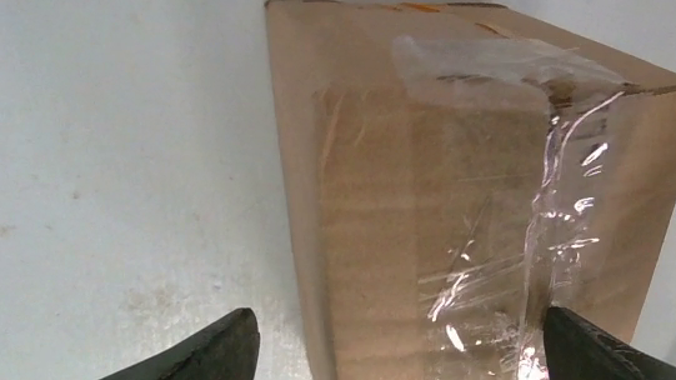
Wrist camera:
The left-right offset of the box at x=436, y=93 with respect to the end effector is 0.8 cm to the right.
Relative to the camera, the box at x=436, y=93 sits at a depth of 10.4 cm.
